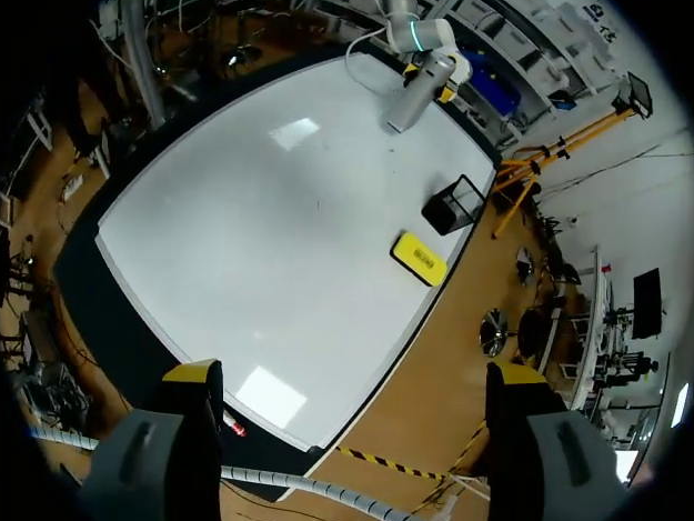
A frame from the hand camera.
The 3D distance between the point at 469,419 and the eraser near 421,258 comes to 165.1 cm.
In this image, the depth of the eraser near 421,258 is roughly 40.3 cm.
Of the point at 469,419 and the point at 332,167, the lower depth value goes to the point at 332,167.
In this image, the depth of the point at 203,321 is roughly 29.8 cm.
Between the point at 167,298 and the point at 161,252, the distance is 7.5 cm.
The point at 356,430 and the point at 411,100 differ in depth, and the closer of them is the point at 411,100.
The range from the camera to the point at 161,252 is 29.4 cm.
